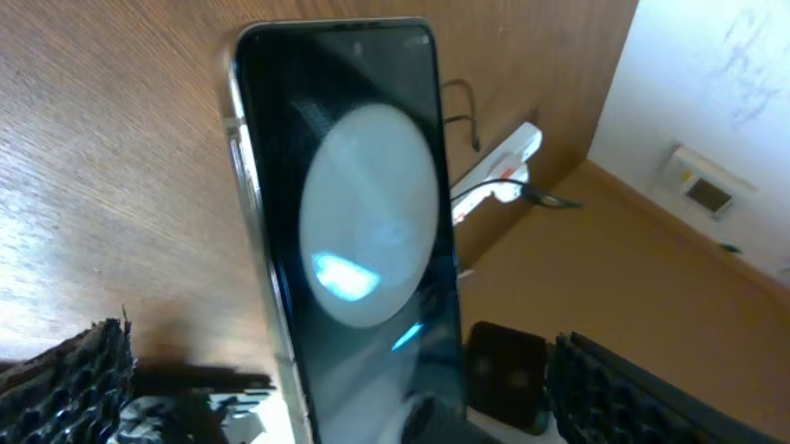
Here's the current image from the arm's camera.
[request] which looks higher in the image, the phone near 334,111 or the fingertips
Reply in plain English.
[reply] The phone near 334,111 is higher in the image.
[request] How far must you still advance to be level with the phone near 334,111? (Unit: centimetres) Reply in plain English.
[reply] The phone near 334,111 lies ahead of the gripper tips, along the gripper axis, by 2.3 centimetres.
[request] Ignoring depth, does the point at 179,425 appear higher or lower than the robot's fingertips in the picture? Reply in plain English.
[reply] In the picture, the point at 179,425 appears lower than the robot's fingertips.
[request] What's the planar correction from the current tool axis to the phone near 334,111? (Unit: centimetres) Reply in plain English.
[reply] To line the gripper up with the phone near 334,111 in its own frame, it should move 0.2 centimetres to the left and 4.6 centimetres up.
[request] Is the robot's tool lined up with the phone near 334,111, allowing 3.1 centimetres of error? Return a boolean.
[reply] false
